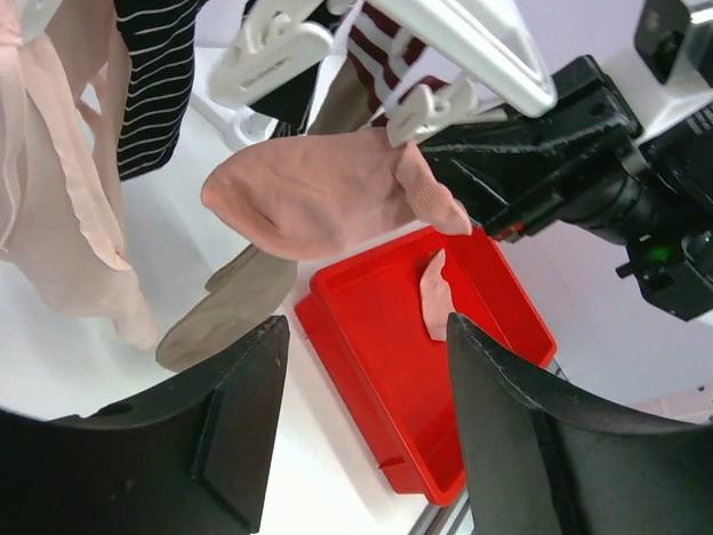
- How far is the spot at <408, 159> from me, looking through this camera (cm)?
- Around 21.6 cm
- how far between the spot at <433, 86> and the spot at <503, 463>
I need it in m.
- Around 0.161 m
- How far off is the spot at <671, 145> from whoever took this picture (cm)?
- Around 26.9 cm
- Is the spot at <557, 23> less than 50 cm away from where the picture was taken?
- No
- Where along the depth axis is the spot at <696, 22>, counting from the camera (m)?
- Around 0.196 m
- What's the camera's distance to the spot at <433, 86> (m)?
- Around 0.195 m
